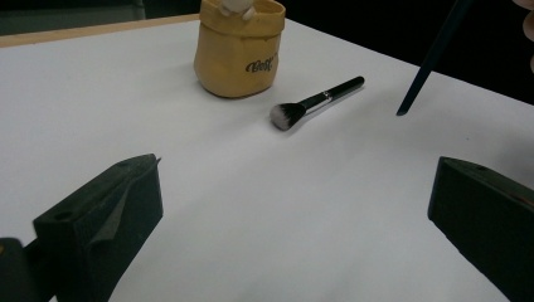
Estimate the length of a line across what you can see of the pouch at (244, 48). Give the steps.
True size ≈ 7.3 cm
Edges: (198, 43), (277, 52)
Apparent size = √((277 − 198)² + (52 − 43)²) = 80 px
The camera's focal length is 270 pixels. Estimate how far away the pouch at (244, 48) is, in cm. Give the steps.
Depth = focal length × true size ÷ apparent size = 270 × 7.3 ÷ 80 = 24.6 cm
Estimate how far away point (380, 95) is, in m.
0.320
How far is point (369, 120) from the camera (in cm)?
27.2
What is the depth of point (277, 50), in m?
0.265
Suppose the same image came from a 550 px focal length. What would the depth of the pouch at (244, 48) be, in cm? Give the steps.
Depth = focal length × true size ÷ apparent size = 550 × 7.3 ÷ 80 = 50.2 cm
